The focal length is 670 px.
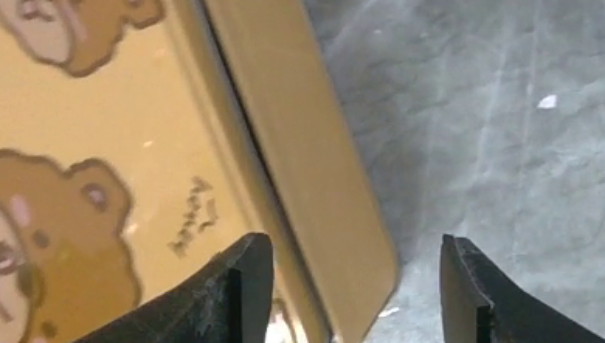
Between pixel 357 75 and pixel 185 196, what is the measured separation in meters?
0.08

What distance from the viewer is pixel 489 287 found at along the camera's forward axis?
106 mm

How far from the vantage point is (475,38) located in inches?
8.22

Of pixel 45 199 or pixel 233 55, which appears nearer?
pixel 233 55

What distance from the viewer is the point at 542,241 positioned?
0.710 feet

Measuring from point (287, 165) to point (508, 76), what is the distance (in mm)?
77

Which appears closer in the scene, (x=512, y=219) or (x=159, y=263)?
(x=159, y=263)

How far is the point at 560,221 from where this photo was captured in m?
0.21

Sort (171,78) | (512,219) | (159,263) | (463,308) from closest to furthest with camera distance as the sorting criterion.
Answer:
(463,308), (171,78), (159,263), (512,219)

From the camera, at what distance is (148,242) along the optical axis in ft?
0.64

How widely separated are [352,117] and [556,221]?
0.251 feet

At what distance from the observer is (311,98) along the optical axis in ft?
0.69

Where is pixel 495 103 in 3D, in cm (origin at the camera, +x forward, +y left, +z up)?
(21.1, -6.2, 2.2)

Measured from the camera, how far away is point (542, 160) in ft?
0.69

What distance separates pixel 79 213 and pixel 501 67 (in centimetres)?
13.5

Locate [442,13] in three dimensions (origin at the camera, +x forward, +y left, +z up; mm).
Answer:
(211, -45, 51)

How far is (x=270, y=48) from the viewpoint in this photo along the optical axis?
19.8cm

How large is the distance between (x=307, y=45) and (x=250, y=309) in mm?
106

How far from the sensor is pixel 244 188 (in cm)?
17.7

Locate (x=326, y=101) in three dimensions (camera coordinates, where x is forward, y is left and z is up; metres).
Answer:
(0.222, -0.008, 0.023)

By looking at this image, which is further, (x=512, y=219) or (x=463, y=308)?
(x=512, y=219)

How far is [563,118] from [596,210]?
3.2 centimetres

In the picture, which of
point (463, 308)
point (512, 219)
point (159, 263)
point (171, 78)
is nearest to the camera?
point (463, 308)
